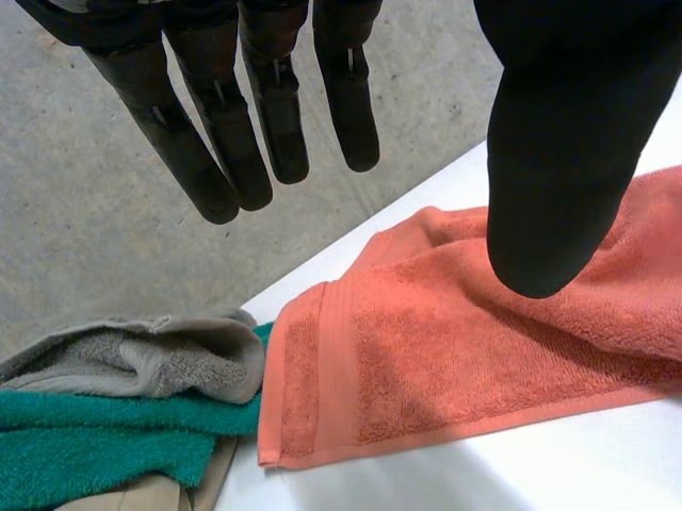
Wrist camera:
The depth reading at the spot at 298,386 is 30.6 centimetres.
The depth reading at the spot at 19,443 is 21.7 centimetres.
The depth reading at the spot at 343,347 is 31.5 centimetres.
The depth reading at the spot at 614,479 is 17.7 centimetres.
